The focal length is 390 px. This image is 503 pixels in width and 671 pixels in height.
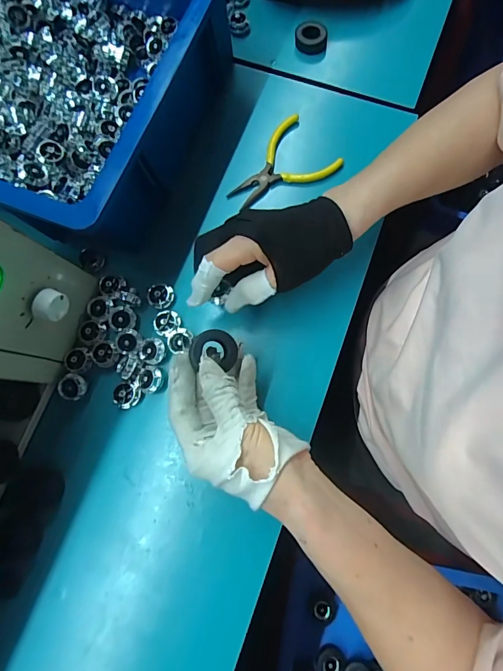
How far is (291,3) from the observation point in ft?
1.473

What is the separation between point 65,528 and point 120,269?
0.236m

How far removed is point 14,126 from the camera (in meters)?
0.410

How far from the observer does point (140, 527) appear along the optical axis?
0.375m

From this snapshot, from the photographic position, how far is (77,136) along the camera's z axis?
40.6cm

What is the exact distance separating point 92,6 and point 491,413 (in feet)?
1.900

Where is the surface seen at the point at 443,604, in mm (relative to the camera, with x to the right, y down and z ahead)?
(146, 200, 294)

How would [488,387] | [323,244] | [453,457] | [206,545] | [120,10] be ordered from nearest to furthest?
[488,387], [453,457], [323,244], [206,545], [120,10]

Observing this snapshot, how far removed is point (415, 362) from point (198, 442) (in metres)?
0.189

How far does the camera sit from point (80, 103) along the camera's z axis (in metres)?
0.398

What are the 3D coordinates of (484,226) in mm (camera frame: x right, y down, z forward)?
(168, -78, 256)

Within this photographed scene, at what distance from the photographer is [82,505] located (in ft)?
1.264

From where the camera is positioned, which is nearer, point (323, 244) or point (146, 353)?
point (323, 244)

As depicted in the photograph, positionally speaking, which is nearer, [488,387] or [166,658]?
[488,387]

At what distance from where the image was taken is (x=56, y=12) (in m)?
0.460

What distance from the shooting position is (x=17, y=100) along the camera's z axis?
0.420 m

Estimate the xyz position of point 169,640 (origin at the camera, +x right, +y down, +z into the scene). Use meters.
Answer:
(-0.061, 0.241, 0.347)

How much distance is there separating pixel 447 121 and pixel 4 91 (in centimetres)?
44.7

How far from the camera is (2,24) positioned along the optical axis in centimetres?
44.7

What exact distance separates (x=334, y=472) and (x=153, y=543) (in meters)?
0.247

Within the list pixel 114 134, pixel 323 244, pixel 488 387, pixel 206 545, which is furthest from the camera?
pixel 114 134

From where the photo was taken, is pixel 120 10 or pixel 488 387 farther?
pixel 120 10

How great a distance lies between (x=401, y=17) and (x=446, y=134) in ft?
0.907
